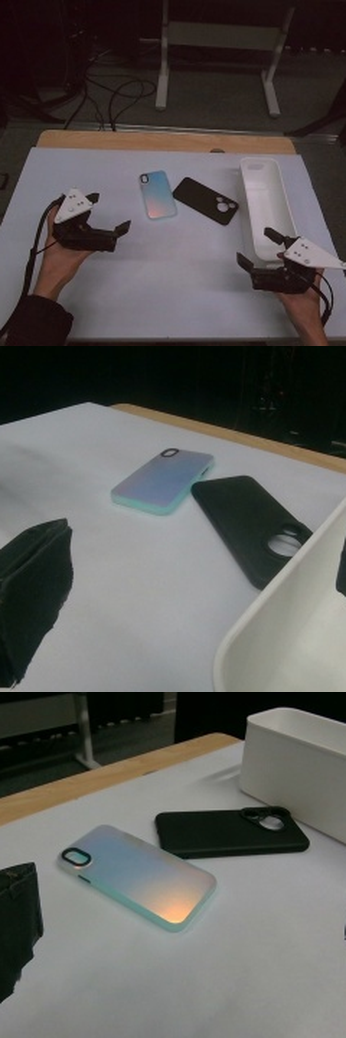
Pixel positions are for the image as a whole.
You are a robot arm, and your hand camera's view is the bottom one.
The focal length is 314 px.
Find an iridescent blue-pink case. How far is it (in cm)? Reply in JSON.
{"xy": [140, 877], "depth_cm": 29.0}
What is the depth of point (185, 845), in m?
0.325
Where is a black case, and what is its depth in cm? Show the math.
Location: (230, 830)
Endpoints: (157, 836), (299, 828)
Size in the image = √((299 − 157)² + (836 − 828)²) = 142 px
Actual size ≈ 16.3 cm
Distance from the camera = focal length × actual size / size in the image = 314 × 16.3 / 142 = 36.0 cm
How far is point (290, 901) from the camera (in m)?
0.286
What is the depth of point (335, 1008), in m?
0.214
